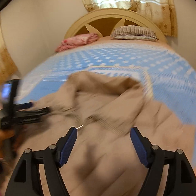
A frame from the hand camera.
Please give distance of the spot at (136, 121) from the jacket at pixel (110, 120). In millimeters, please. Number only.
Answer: 59
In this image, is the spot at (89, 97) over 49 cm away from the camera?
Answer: No.
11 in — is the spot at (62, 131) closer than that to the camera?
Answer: Yes.
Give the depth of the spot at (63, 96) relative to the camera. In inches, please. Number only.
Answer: 10.4
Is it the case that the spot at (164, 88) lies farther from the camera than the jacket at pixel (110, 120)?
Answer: Yes.
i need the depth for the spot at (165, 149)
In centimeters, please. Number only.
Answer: 11.9
